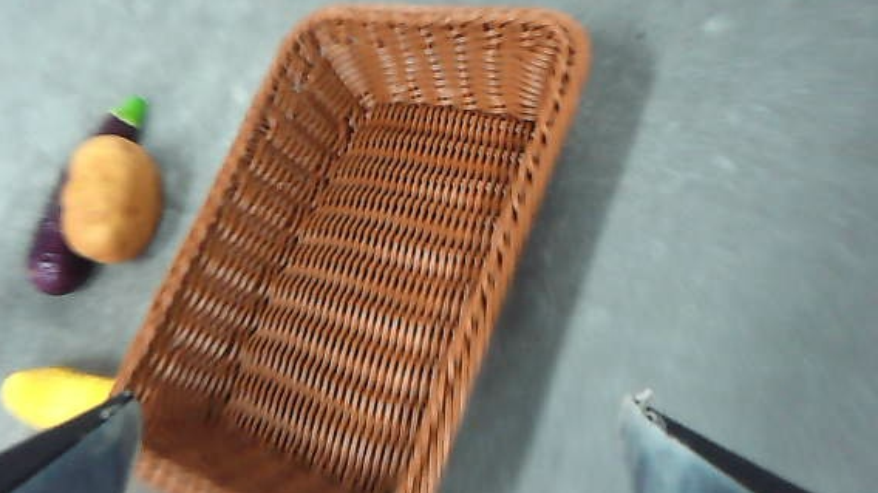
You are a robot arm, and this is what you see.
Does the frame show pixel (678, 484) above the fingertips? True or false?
False.
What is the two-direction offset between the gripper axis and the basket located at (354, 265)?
0.9 in left, then 2.6 in down.
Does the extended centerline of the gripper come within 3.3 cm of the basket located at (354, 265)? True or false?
False.
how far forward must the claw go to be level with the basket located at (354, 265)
10.4 in.
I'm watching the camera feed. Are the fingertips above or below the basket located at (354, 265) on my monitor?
Below.
